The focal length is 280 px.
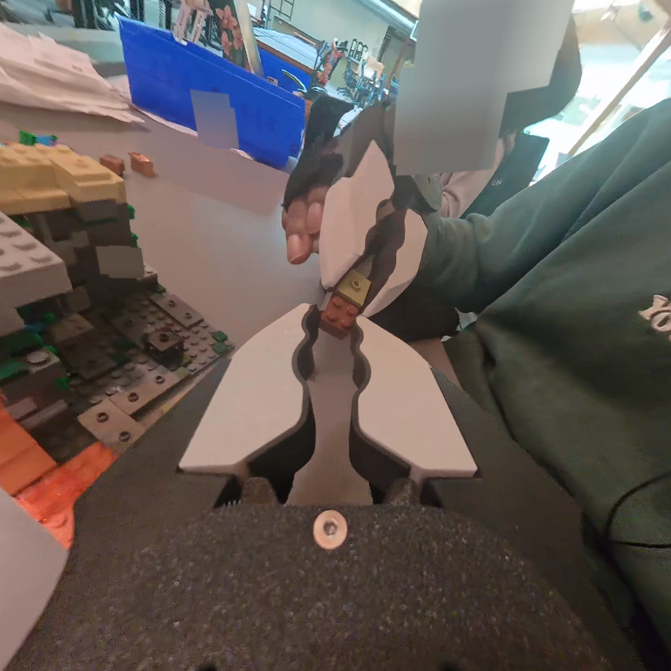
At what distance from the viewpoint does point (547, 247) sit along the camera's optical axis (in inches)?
12.02

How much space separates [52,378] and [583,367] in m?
0.321

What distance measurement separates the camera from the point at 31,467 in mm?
121

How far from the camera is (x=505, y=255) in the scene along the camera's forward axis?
1.120 feet

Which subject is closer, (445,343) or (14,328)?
(14,328)

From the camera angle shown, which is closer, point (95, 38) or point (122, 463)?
point (122, 463)

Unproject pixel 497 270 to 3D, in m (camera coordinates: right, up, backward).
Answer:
(0.201, 0.081, -0.350)

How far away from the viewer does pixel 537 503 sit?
0.188 ft

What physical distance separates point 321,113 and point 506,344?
0.250 metres

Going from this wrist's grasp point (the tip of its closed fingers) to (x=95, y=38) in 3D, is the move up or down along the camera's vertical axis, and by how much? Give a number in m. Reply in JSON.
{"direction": "up", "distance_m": 0.735}

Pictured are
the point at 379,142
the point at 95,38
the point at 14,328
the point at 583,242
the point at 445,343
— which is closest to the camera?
the point at 14,328

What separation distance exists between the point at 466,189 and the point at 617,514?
3.134ft

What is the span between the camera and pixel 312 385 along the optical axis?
0.727 ft

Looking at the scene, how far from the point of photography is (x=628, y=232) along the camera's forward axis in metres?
0.225

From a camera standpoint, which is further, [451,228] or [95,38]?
[95,38]

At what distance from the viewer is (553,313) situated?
0.816ft

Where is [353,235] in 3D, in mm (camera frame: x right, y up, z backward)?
(9, 47, -133)

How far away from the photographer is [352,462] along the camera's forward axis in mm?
77

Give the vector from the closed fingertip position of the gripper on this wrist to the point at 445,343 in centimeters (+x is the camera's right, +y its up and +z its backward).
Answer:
(13.0, -1.9, -18.5)

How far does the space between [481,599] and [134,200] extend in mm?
385

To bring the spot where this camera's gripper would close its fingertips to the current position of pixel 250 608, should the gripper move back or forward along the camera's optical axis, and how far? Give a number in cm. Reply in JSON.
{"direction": "back", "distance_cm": 10.3}

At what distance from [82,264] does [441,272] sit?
13.34 inches

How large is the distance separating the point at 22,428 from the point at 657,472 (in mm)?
332

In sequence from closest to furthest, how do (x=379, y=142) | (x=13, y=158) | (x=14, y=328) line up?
(x=14, y=328) → (x=13, y=158) → (x=379, y=142)

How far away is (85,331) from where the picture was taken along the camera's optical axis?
175mm

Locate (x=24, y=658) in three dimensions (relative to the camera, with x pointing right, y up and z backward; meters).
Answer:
(-0.043, -0.044, -0.039)

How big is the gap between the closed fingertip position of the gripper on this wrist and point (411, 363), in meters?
0.059
